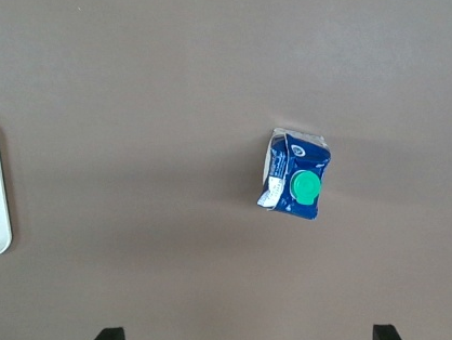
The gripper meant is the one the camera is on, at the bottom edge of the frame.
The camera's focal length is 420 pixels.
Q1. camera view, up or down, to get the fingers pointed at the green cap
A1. up

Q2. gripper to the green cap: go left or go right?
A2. right

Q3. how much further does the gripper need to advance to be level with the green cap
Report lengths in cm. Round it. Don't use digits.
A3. twenty-eight centimetres

